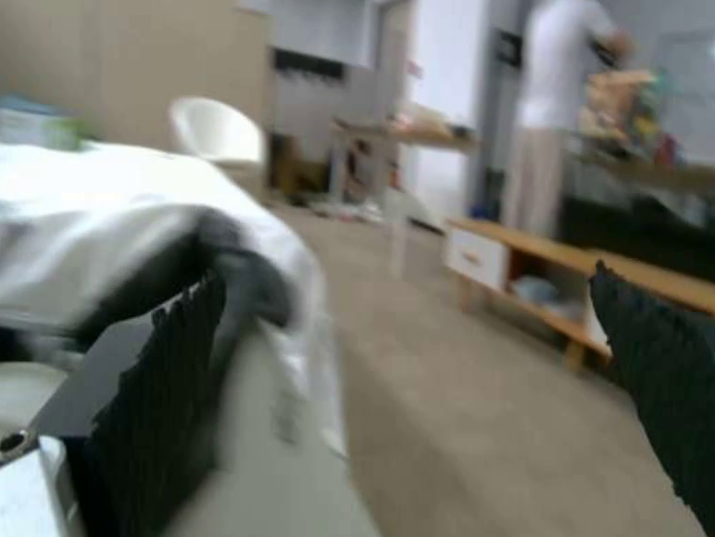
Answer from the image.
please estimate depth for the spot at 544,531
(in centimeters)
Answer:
It's about 106.9 centimeters away.
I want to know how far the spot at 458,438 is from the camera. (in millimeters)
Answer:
Maybe 1405 millimeters.
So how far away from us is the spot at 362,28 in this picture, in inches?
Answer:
I'd estimate 250.3 inches.
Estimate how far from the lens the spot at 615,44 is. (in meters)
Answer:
2.569 meters.
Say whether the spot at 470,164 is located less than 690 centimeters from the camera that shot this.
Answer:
Yes.
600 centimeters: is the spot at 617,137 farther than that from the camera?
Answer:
No.
